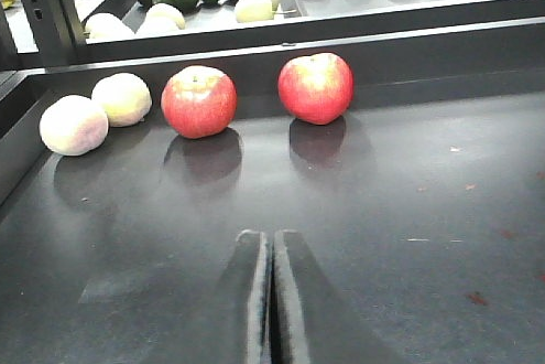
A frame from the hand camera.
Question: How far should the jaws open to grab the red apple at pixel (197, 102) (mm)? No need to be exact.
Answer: 97

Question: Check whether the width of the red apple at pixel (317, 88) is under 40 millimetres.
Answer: No

